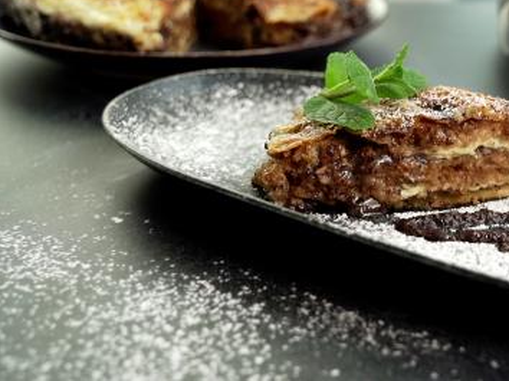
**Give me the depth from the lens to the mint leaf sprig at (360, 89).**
around 53.4cm

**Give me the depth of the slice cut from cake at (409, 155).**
around 54.0cm

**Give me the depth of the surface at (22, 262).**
around 49.5cm

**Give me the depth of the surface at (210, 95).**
around 62.7cm

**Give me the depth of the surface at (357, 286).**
around 48.9cm

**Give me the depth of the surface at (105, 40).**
around 68.5cm

